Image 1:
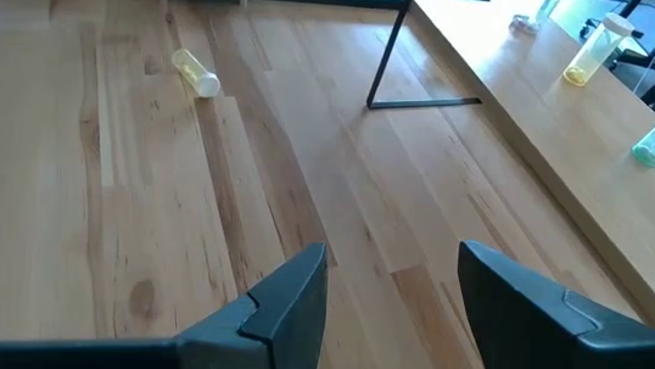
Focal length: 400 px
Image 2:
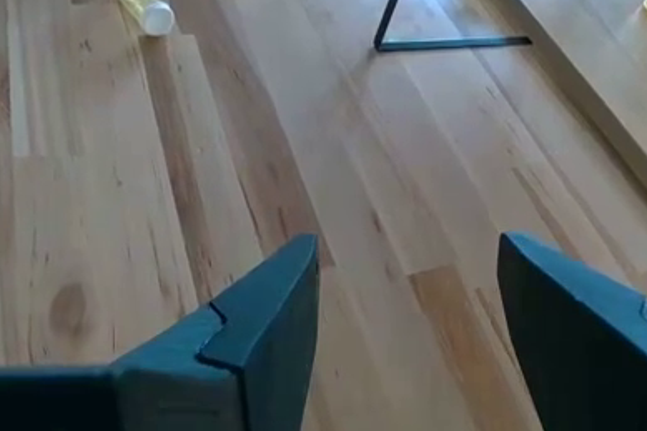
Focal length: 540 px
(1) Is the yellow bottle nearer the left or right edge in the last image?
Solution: left
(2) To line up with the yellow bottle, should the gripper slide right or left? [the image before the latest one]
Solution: left
